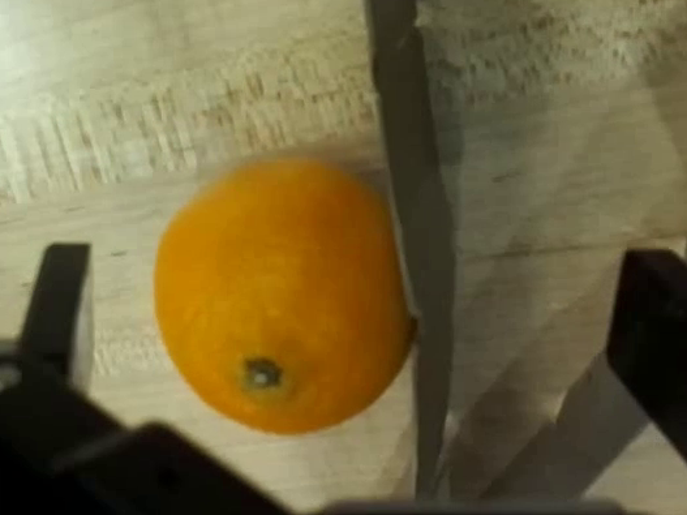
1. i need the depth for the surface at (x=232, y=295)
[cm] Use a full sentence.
From where the picture was taken, the surface at (x=232, y=295) is about 17.8 cm away.
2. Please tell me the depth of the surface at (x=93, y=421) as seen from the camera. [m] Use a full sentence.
The z-distance from the camera to the surface at (x=93, y=421) is 0.103 m.
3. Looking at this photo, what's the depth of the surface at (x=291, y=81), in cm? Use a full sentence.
The surface at (x=291, y=81) appears at a camera distance of 21.4 cm.
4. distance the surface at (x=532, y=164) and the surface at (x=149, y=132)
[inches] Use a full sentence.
A straight line from the surface at (x=532, y=164) to the surface at (x=149, y=132) would be 3.4 in long.
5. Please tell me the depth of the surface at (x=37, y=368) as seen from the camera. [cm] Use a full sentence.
From the lens, the surface at (x=37, y=368) is about 11.3 cm away.
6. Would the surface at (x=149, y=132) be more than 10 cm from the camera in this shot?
yes
